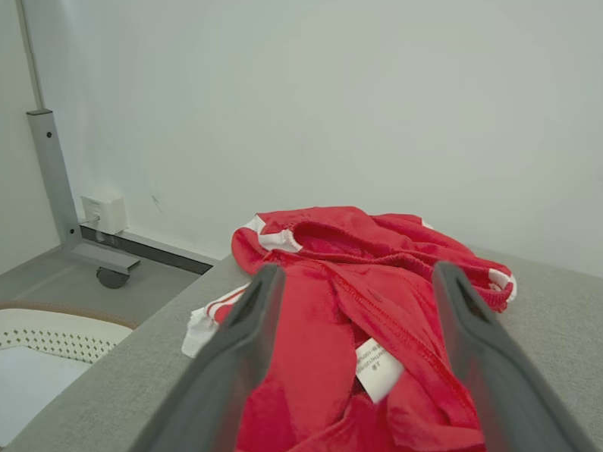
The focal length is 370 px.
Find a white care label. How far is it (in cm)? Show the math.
Position in the image: (378, 366)
Edge pixels: (361, 382), (389, 354)
Apparent size = √((389 − 361)² + (382 − 354)²) = 40 px
Actual size ≈ 2.2 cm
Distance = focal length × actual size / apparent size = 370 × 2.2 / 40 = 20.4 cm
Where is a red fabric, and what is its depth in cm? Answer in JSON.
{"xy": [331, 446], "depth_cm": 17.2}
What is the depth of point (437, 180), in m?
0.660
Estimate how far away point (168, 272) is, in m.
0.935
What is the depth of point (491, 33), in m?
0.548
